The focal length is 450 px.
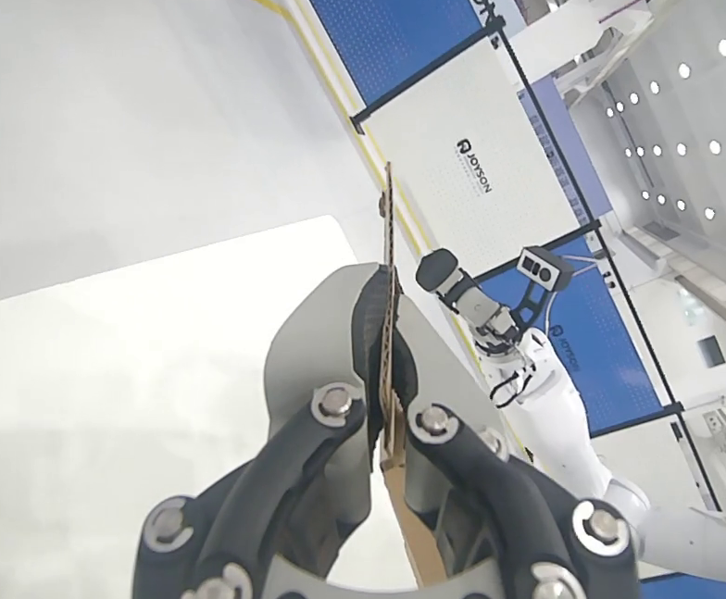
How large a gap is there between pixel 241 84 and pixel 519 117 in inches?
68.59

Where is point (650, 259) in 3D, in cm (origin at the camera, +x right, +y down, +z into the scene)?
(414.2, -57.7, 608.2)

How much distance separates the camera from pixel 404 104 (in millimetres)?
3094

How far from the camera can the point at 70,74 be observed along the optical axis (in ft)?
4.07

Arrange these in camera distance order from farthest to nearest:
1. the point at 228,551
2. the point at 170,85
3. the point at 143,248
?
the point at 170,85 → the point at 143,248 → the point at 228,551

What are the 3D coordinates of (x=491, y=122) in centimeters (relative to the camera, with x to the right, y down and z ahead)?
(84.5, -116.7, 287.2)

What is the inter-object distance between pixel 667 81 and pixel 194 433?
701.4 cm

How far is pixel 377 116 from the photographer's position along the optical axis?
3208 mm

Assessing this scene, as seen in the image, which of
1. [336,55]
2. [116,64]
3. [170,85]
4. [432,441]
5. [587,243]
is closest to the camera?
[432,441]

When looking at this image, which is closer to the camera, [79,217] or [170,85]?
[79,217]

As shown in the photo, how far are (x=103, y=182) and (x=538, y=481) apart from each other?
1.37 metres

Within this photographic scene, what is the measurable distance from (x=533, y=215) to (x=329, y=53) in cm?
186.7

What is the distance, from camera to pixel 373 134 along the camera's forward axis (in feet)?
10.69

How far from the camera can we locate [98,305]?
36.8 cm

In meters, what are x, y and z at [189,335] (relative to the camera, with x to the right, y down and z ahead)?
(-0.168, 0.035, 0.436)

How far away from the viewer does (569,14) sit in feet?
12.95

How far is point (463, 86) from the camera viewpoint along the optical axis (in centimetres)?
288.6

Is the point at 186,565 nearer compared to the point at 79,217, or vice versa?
the point at 186,565

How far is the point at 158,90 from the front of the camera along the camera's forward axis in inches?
60.55

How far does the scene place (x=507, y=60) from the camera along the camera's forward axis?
8.962ft

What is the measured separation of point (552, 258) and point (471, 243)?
105.92 inches

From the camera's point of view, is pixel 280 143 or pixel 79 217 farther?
pixel 280 143

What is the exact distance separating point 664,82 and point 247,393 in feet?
22.93
